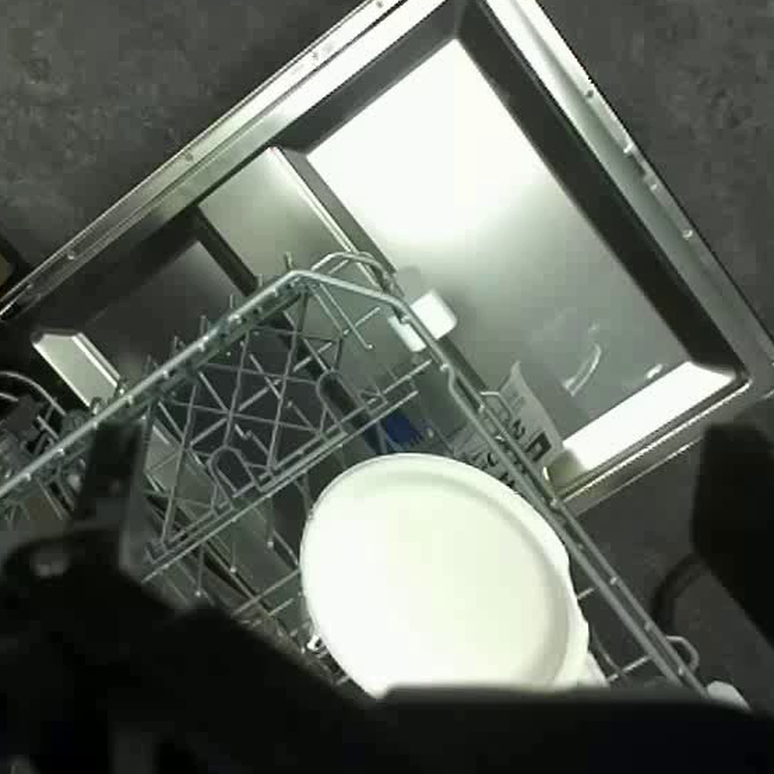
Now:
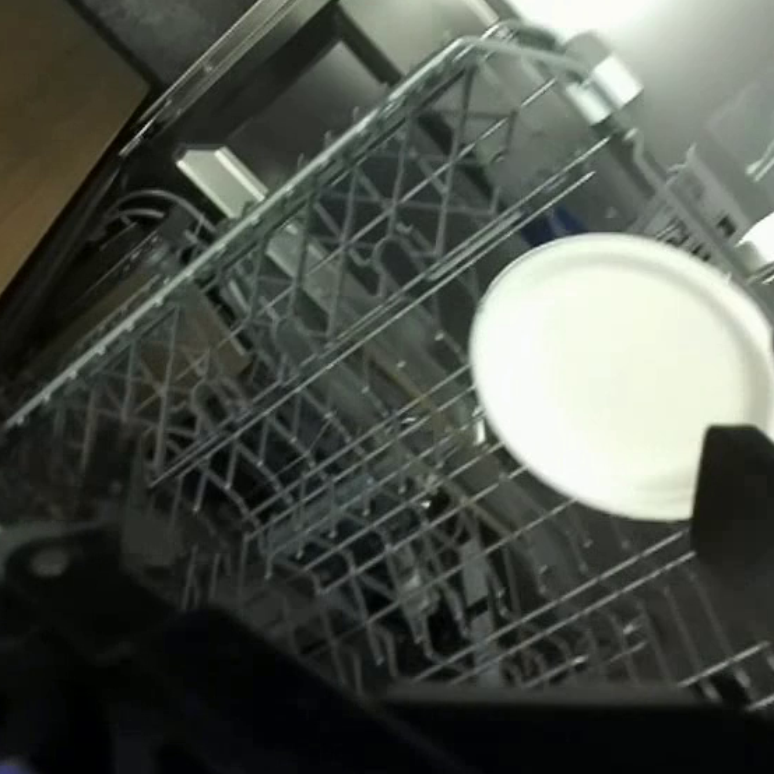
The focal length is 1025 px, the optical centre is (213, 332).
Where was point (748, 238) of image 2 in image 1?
[565, 448]
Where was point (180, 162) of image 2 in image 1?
[37, 345]
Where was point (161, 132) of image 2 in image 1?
[20, 314]
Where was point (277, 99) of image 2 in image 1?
[136, 291]
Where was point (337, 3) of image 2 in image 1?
[197, 206]
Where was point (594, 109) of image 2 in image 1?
[414, 339]
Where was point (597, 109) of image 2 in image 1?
[416, 340]
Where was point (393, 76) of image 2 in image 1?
[247, 280]
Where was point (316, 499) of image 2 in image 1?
hidden
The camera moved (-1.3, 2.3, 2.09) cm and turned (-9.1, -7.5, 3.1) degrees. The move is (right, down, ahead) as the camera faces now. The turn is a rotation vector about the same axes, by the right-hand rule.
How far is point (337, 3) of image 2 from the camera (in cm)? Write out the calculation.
Match in image 1: (197, 206)
Lens distortion: small
Corrected for the turn = (197, 206) rotated by (9.1, 7.5, -3.1) degrees = (322, 32)
Parallax in y = 32 - 3 = 29 px
Pixels from centre = 32 - 332 = -300 px
Depth = (focal length × move down - pixels from centre × move ahead) / parallax = (1025 × 2.3 - (-300) × 2.09) / 29 = (2357.5 - (-627)) / 29 = 2984.5 / 29 = 102.9 cm
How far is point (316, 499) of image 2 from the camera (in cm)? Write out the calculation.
Match in image 1: hidden, so can't triangulate
Depth by eye ≈ 79.3 cm
